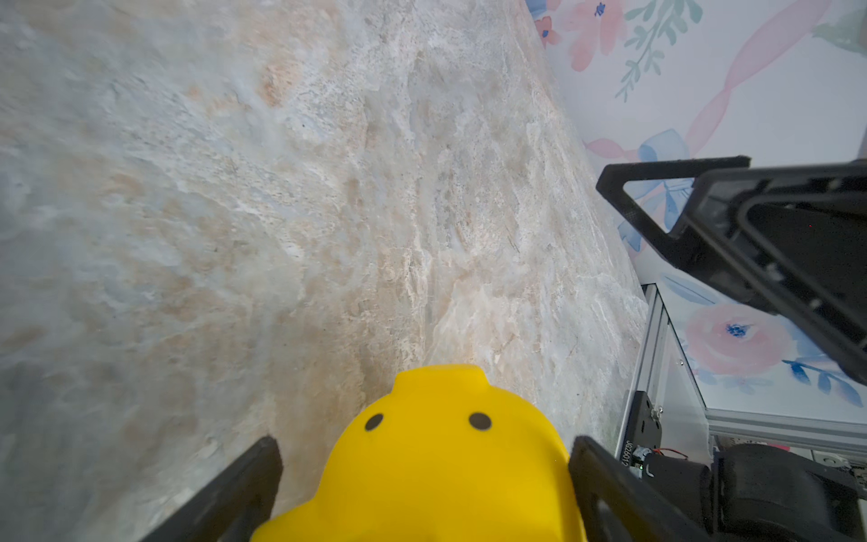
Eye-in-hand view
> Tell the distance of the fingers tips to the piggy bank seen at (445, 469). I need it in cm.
1.3 centimeters
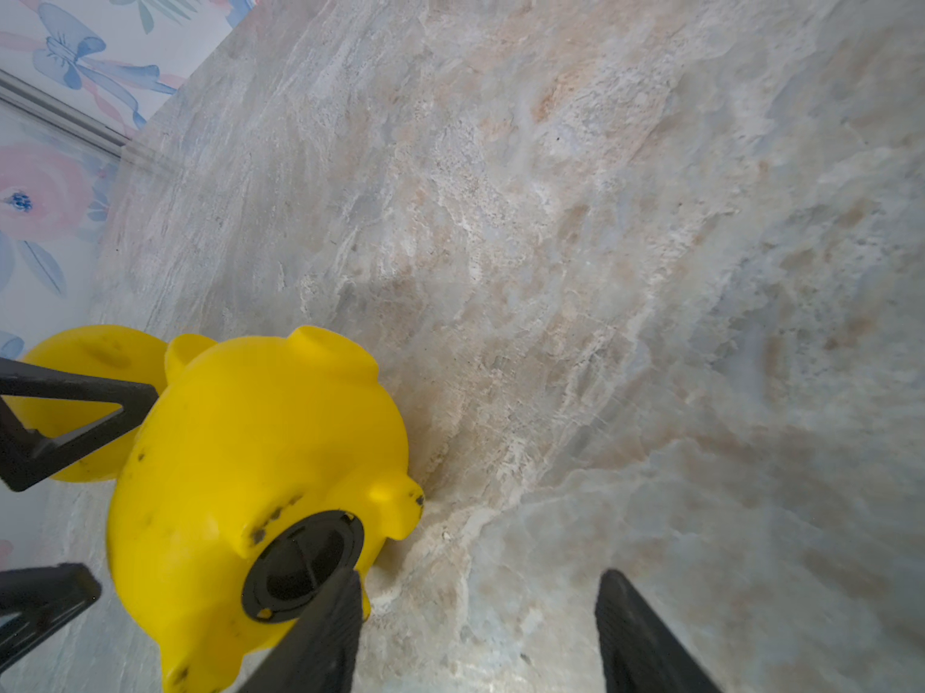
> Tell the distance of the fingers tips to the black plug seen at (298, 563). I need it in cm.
7.8 centimeters
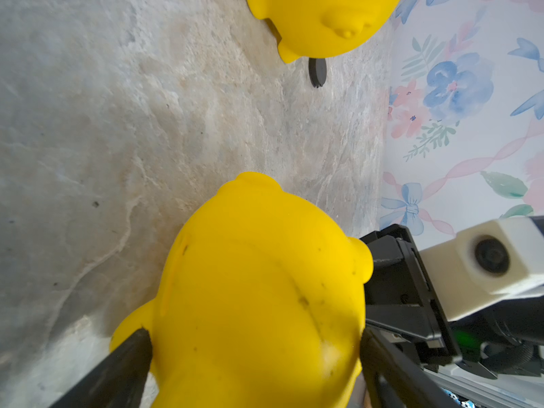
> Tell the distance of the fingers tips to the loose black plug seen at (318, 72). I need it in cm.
25.5 centimeters
